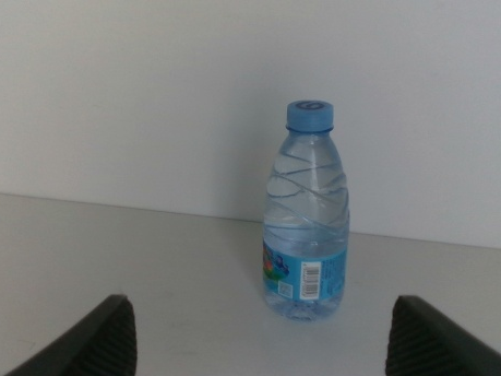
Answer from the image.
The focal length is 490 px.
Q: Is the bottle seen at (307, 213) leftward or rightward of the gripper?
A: right
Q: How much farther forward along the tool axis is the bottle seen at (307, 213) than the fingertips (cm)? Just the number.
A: 22.7
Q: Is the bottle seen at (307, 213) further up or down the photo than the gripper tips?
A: up
